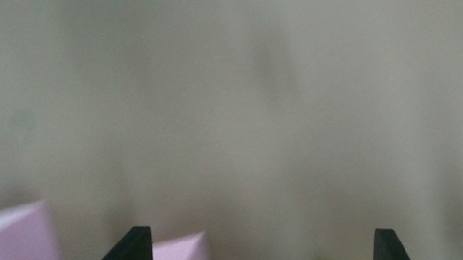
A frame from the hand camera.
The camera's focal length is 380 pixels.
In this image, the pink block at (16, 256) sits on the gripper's left.
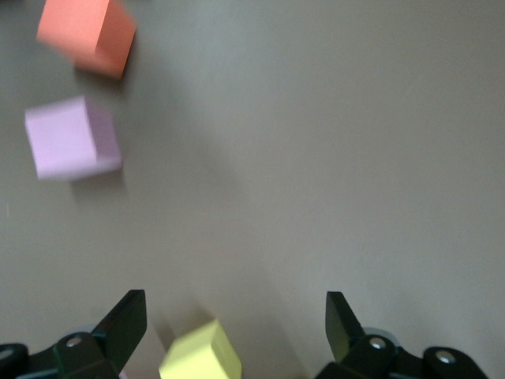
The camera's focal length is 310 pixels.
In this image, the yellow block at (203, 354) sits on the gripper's left.
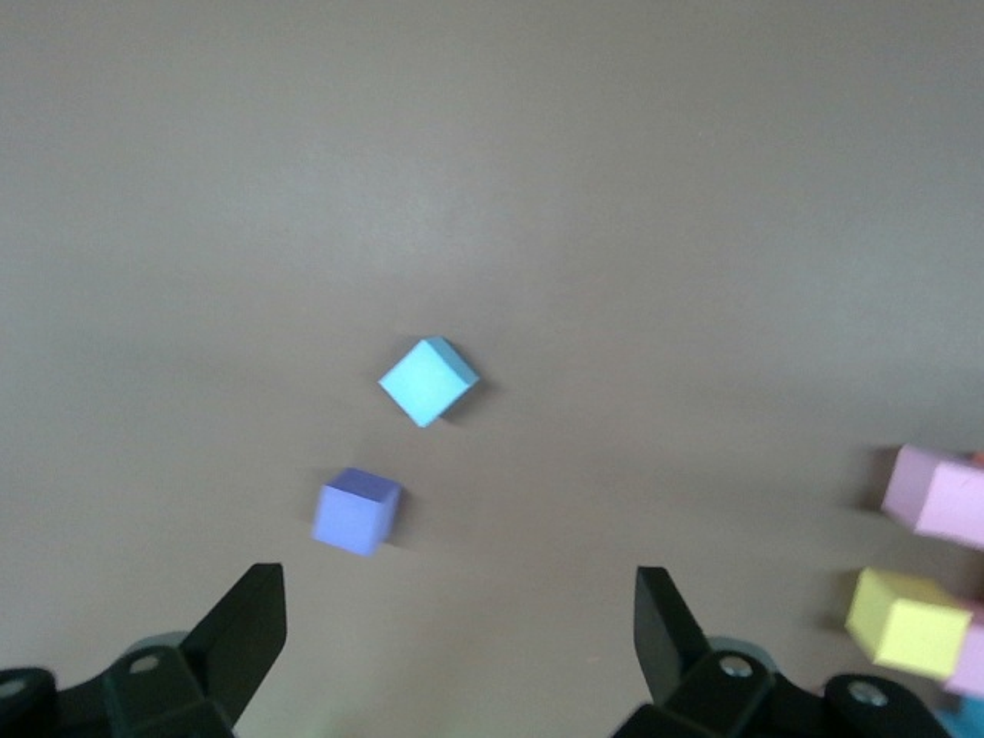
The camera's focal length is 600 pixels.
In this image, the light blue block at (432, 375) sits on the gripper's left.
